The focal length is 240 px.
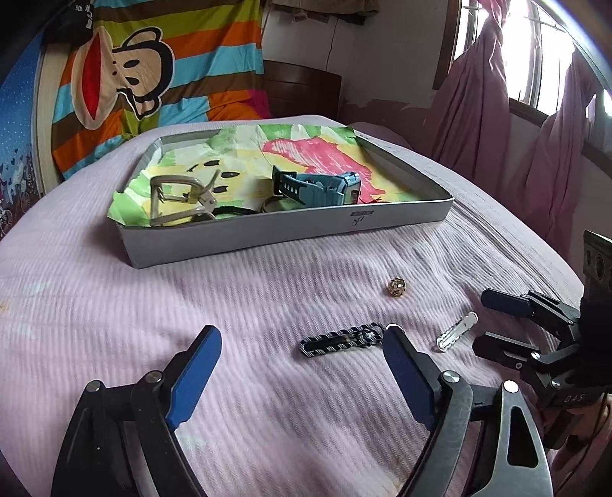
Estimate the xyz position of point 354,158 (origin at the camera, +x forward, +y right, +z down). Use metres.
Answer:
(0.352, 0.086, -0.178)

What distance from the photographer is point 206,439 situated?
74mm

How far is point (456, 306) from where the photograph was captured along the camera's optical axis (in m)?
0.176

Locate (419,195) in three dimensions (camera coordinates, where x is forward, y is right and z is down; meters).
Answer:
(0.291, 0.164, -0.100)

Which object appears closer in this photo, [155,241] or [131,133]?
[155,241]

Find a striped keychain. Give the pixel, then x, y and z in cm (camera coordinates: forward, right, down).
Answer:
(340, 340), at (14.3, 2.4, 4.7)

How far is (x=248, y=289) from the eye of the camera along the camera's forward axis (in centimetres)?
15.5

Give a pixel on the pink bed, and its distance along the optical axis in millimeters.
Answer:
(114, 306), 100 millimeters

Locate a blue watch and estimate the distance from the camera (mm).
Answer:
[317,189], 182 mm

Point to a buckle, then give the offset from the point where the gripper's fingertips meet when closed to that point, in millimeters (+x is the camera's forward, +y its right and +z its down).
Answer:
(179, 202), offset (65, -115, -95)

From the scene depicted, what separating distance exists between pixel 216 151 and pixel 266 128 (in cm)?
9.0

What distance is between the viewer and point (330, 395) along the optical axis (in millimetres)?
115

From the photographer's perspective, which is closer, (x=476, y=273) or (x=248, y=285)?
(x=248, y=285)

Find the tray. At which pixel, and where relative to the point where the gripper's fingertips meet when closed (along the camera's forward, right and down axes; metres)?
(290, 229), offset (0.039, -0.008, -0.062)

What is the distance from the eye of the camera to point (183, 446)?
0.215 feet

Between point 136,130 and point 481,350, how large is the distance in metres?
1.420

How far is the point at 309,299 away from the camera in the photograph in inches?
6.35

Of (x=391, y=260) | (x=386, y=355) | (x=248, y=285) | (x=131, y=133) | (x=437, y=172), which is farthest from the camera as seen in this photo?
(x=131, y=133)

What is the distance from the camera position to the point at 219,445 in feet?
0.241

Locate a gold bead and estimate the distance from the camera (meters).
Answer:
(397, 287), 0.173 meters

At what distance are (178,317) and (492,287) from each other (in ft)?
0.901

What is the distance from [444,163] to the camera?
876mm

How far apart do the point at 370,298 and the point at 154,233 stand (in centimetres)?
15.5
